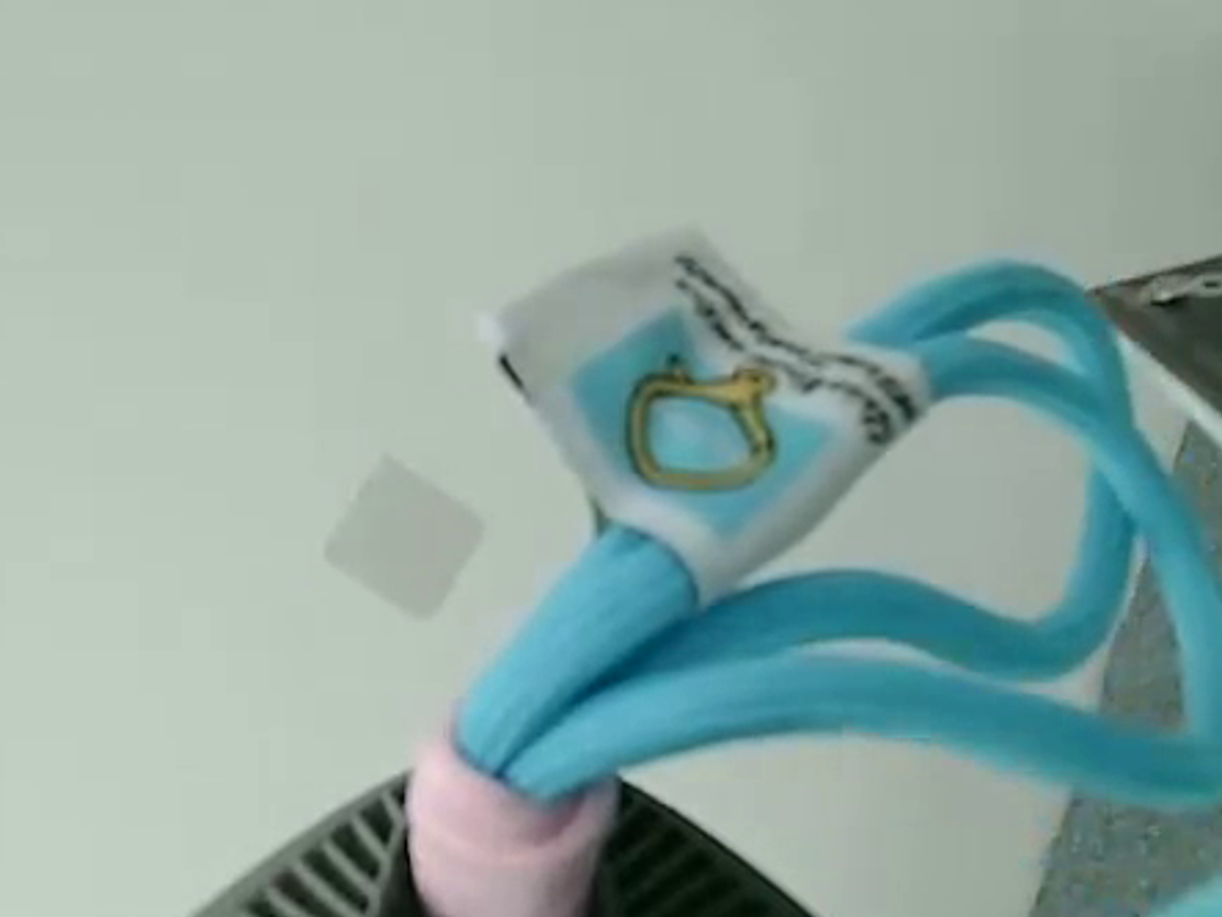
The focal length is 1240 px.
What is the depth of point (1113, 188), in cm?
68.1
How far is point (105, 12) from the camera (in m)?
0.559
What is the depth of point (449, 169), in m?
0.596
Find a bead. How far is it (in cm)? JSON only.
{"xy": [502, 866], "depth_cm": 10.4}
